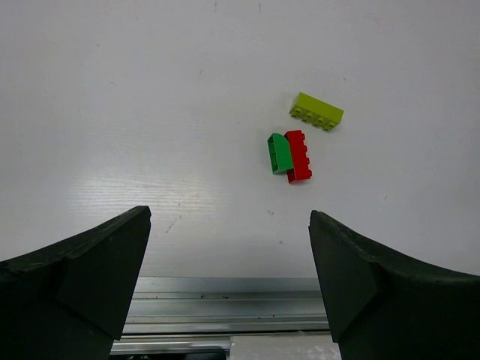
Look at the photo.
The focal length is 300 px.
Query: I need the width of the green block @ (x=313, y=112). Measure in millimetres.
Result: It measures about 32 millimetres.
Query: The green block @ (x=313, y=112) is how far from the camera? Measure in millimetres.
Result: Somewhere near 376 millimetres.
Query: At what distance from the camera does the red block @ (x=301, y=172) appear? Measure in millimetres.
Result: It's about 362 millimetres away.
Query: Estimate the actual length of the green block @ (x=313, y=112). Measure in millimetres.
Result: I'd put the green block @ (x=313, y=112) at 65 millimetres.
